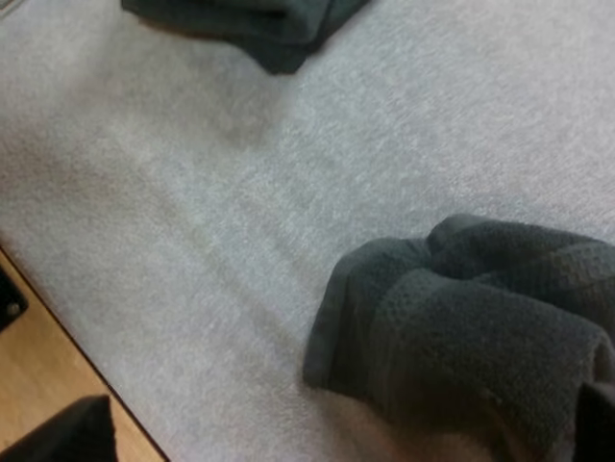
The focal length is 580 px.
Length of the straight line joining the point at 580,170 and the point at 21,121, in centimeters? Leave out the unit. 41.3
Distance, the point at 258,223 to the point at 354,200, in centimeters? Leave out the unit. 7.1
From this vantage point, how far off is the point at 354,200, in centimeters? Leave out the unit. 41.7
